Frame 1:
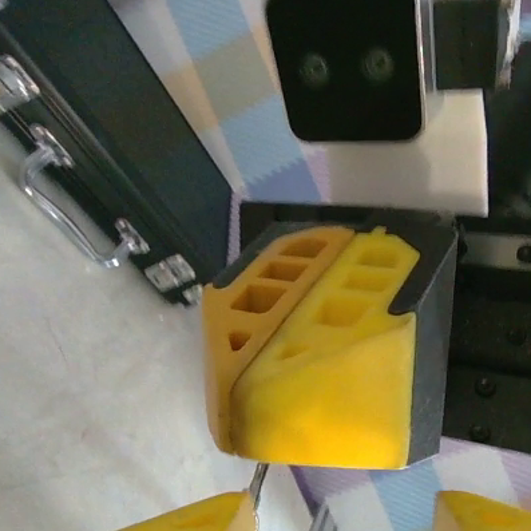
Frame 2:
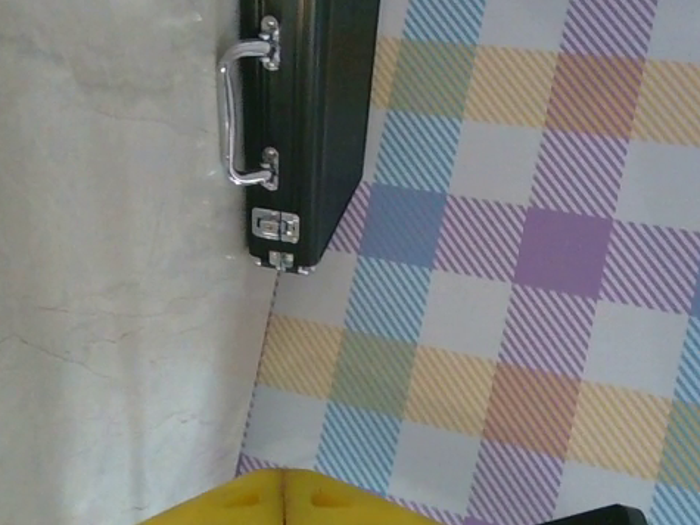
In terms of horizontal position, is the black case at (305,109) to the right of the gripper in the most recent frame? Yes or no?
yes

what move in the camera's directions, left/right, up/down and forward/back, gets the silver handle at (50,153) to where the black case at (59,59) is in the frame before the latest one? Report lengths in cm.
right by 1.3 centimeters, up by 6.7 centimeters and back by 1.1 centimeters

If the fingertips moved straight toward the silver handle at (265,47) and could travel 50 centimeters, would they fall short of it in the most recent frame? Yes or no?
no

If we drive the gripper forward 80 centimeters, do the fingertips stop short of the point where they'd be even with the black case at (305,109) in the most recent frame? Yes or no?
no

